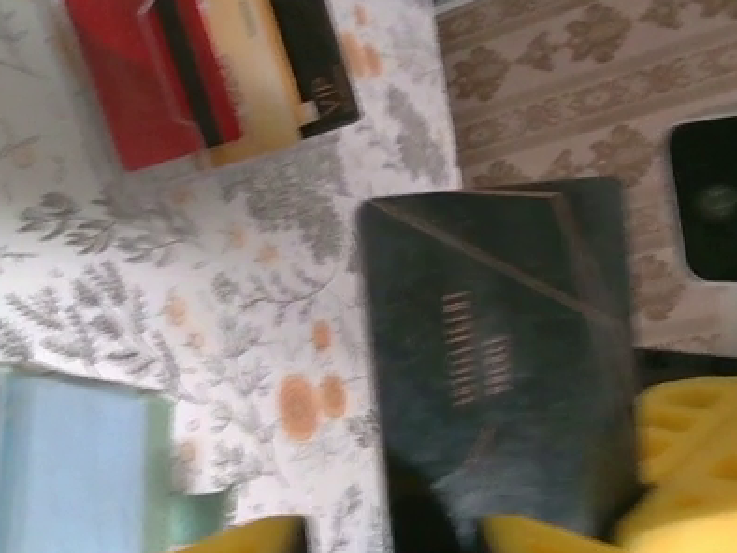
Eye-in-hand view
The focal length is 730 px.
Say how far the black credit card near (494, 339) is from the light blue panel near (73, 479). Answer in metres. Approximately 0.224 metres
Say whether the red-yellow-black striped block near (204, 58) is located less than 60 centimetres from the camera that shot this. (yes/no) Yes
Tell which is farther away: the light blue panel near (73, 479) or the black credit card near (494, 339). The light blue panel
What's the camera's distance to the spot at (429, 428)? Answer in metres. Approximately 0.092 metres
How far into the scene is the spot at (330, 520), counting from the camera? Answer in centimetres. Approximately 42.9 centimetres
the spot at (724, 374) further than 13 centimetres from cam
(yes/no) Yes
